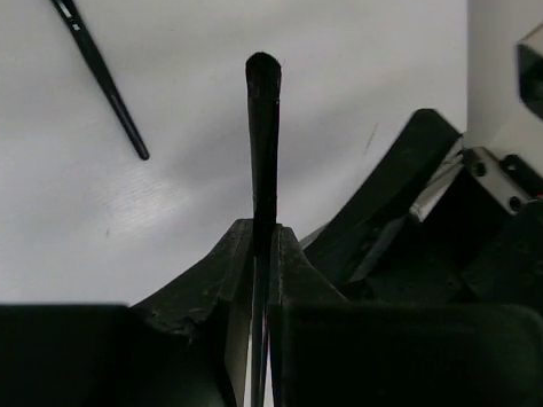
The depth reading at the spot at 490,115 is 69.4 cm.
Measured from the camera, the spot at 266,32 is 39.3 cm away.
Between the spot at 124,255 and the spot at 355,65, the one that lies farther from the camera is the spot at 355,65.
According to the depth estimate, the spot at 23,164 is 29.6 cm from the camera.
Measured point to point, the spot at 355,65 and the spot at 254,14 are 14.5 cm apart.
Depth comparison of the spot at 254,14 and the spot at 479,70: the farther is the spot at 479,70.
